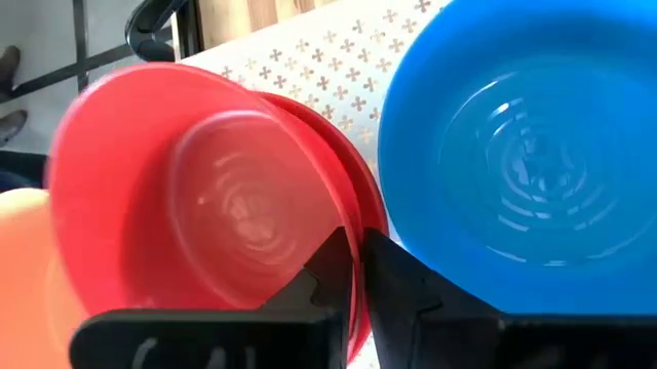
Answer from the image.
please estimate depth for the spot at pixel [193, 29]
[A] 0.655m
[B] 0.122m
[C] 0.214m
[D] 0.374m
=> [D] 0.374m
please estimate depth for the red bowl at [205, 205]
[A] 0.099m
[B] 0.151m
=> [B] 0.151m
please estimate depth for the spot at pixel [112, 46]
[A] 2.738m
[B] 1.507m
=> [B] 1.507m
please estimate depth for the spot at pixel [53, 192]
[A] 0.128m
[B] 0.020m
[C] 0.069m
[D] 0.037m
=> [A] 0.128m
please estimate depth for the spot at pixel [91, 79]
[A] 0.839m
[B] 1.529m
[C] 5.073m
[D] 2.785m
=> [B] 1.529m
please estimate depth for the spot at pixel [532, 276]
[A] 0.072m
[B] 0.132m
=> [B] 0.132m
